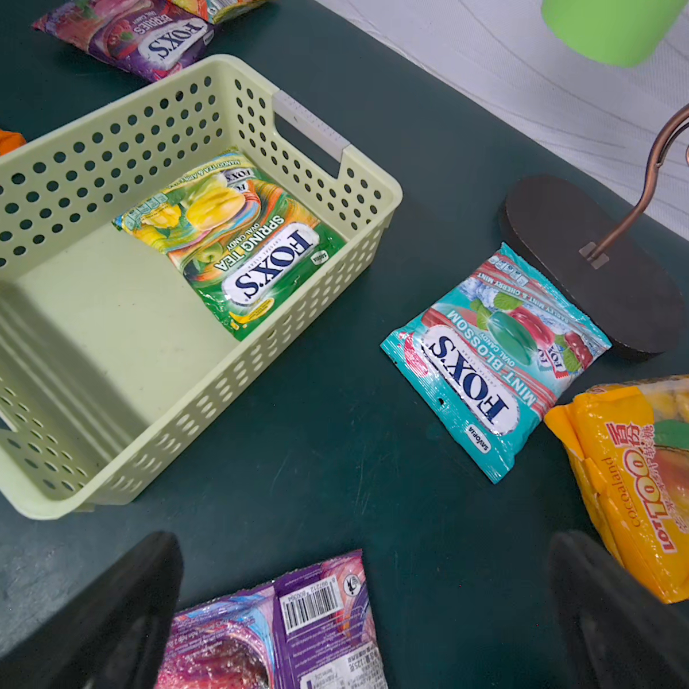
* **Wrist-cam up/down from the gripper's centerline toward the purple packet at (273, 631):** Down
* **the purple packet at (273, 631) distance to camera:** 0.230 m
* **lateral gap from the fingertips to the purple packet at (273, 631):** 0.053 m left
